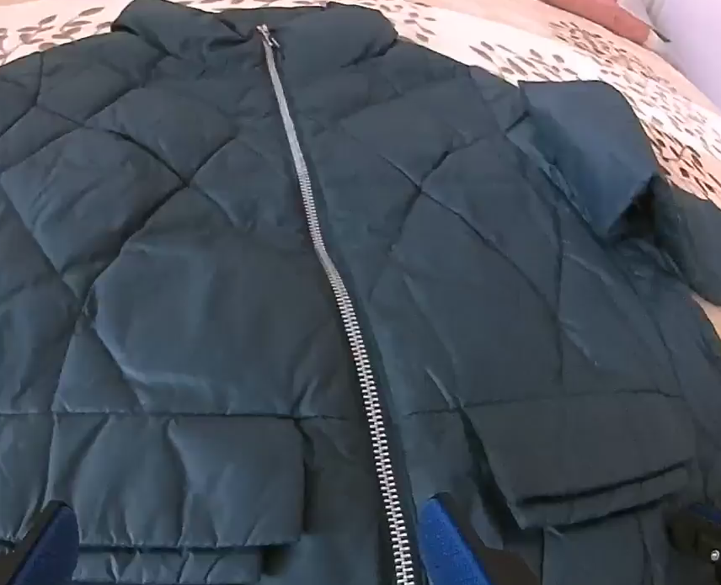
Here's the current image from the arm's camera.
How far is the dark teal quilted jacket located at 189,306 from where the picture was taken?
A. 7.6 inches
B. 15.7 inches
A
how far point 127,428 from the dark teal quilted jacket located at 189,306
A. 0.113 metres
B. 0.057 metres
B
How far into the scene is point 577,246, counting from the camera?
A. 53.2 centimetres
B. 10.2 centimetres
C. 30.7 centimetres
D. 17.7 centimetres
C
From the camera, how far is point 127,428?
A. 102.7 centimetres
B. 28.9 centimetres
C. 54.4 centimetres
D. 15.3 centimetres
D
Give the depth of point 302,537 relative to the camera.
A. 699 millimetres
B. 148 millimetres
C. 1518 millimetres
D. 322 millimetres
B
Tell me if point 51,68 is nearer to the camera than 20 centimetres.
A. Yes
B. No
B
